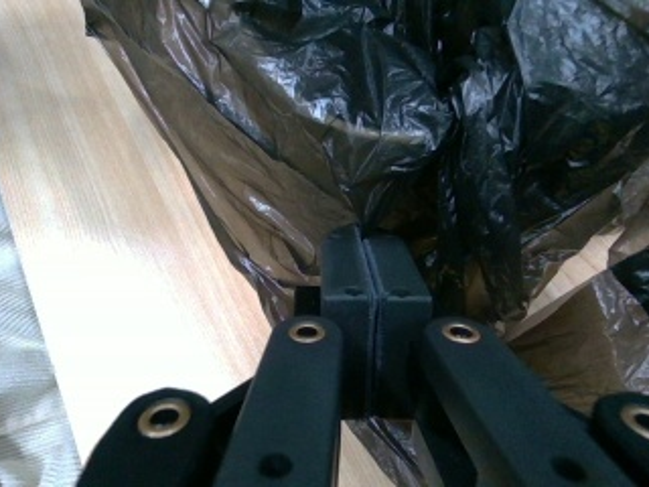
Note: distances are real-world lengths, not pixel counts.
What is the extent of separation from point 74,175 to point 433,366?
254mm

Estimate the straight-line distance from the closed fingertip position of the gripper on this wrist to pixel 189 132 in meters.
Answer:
0.064

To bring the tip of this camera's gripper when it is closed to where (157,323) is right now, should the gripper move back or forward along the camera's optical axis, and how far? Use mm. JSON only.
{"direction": "forward", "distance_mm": 102}

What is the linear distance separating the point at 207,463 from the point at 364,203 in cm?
5.9

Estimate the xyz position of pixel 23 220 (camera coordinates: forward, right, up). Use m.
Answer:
(0.241, -0.169, 0.013)

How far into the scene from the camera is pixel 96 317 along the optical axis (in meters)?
0.216

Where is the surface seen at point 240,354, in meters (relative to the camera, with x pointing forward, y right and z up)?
(0.207, -0.040, -0.052)

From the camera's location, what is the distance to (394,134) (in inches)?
3.42

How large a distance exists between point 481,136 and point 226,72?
0.060m

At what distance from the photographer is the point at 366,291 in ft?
0.268

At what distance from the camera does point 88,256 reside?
0.231 meters

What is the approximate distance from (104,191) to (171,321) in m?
0.092

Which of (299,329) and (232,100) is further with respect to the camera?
(232,100)

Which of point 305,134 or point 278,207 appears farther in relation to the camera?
point 278,207

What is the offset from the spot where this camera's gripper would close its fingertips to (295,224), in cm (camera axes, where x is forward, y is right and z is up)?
(1.3, -1.4, 1.2)

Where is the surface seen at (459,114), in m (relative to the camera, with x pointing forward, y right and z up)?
(0.088, 0.027, 0.026)

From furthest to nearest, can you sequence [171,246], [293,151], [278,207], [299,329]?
[171,246] → [278,207] → [293,151] → [299,329]

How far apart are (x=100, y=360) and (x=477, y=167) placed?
19.4 centimetres

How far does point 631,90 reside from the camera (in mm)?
83

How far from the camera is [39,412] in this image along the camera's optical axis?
9.79 inches

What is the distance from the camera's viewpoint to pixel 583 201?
0.317 ft

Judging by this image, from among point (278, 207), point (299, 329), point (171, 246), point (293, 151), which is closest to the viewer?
point (299, 329)

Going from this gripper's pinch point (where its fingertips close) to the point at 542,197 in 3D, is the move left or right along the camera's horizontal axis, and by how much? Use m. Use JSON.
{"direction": "right", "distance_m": 0.040}

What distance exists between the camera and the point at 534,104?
8.4cm

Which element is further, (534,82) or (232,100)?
(232,100)

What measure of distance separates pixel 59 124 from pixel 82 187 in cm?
5.4

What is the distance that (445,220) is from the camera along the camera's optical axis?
0.317ft
